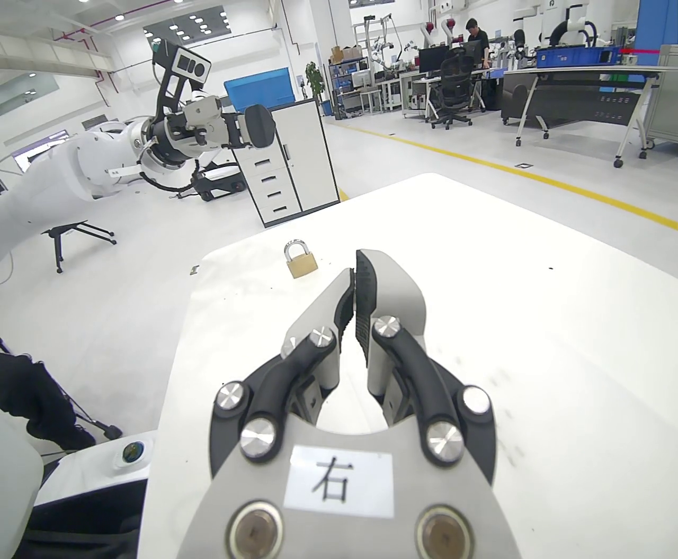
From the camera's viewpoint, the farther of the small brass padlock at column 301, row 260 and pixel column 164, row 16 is pixel column 164, row 16.
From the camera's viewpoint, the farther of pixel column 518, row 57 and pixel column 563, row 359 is pixel column 518, row 57.
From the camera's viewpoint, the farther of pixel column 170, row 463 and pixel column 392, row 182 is pixel column 392, row 182.
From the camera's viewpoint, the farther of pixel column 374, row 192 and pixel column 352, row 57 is pixel column 352, row 57.
